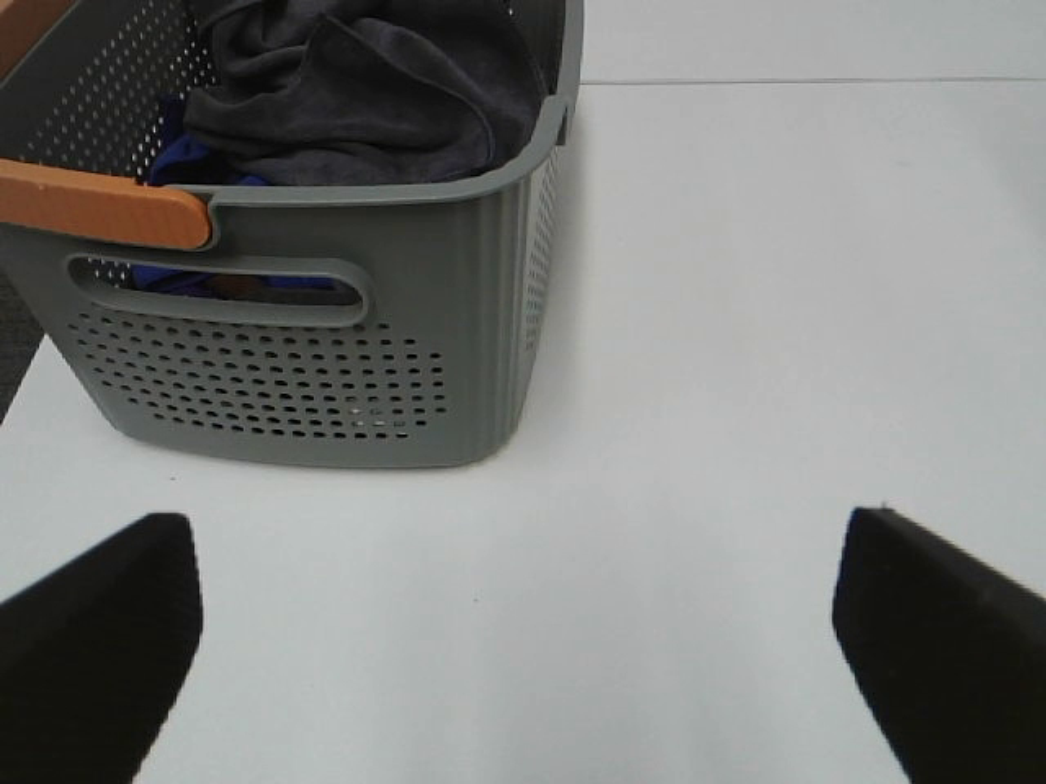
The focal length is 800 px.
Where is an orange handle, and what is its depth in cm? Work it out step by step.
Pixel: (98, 206)
Endpoints: (99, 241), (109, 174)
Size in pixels = √((109 - 99)² + (241 - 174)²) = 68 px
Real size ≈ 2.6 cm
Depth = focal length · real size / size in pixels = 800 · 2.6 / 68 = 30.6 cm
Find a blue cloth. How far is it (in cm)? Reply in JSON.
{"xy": [188, 162], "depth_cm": 48.9}
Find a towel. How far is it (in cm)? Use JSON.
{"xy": [376, 98], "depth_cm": 48.1}
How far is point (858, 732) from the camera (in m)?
0.345
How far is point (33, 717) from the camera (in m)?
0.081
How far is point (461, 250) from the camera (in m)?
0.306
